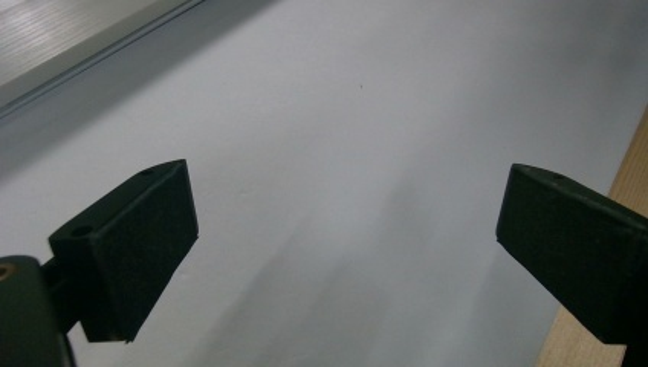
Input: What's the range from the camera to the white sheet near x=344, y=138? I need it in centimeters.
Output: ~17.0 centimeters
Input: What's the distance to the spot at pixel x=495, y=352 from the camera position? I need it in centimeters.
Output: ~11.8 centimeters
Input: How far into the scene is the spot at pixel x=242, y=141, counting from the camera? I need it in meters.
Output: ~0.170 meters
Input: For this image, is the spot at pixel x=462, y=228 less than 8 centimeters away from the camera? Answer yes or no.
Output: No
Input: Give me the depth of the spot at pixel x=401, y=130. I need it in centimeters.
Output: ~17.3 centimeters
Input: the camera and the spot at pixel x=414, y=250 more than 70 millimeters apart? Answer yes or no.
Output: Yes
